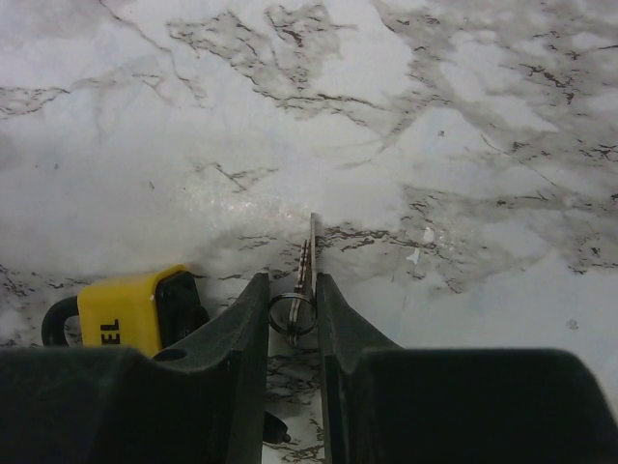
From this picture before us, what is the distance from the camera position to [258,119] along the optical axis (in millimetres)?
153

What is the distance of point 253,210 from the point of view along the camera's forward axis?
155 mm

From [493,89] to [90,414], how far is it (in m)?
0.160

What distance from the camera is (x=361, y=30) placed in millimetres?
148

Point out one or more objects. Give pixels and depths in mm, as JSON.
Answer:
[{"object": "silver key", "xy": [307, 253], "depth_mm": 153}, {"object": "padlock", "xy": [121, 314], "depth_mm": 129}]

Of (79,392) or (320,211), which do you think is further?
(320,211)

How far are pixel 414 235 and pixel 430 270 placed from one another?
15mm

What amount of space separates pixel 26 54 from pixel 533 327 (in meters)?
0.238

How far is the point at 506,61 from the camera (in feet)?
0.471

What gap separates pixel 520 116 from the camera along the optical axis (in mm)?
144

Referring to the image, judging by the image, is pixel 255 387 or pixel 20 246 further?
pixel 20 246

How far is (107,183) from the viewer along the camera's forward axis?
0.524 ft

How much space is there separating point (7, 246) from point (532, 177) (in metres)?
0.222

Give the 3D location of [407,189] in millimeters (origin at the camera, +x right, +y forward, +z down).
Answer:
(37, 149, -17)

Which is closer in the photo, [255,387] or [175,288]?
[255,387]

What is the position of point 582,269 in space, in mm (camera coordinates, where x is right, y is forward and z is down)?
(104, 144, 13)

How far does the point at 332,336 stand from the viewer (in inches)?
3.40

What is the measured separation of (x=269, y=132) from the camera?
15.3 centimetres
